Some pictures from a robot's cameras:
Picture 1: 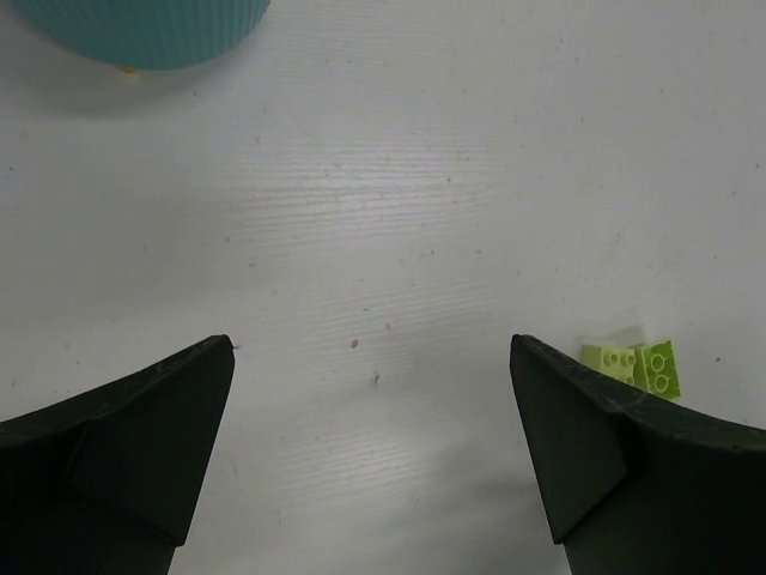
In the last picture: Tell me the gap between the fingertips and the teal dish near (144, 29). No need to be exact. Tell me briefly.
I estimate 17 centimetres.
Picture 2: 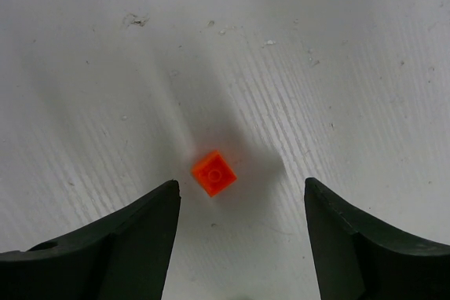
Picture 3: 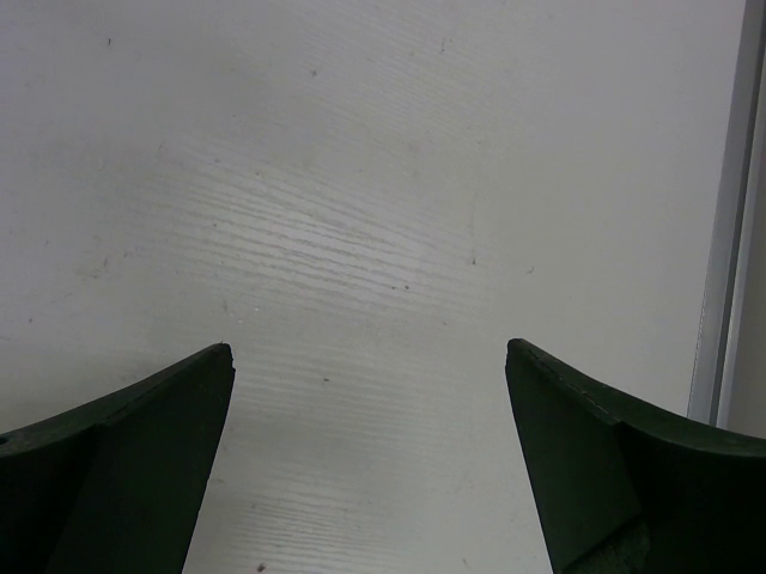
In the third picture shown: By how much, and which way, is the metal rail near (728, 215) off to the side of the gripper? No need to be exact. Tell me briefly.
Just about 26 centimetres right.
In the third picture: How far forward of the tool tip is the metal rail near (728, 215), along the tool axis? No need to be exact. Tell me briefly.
Roughly 18 centimetres ahead of the tips.
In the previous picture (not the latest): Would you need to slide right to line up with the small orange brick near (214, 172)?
No
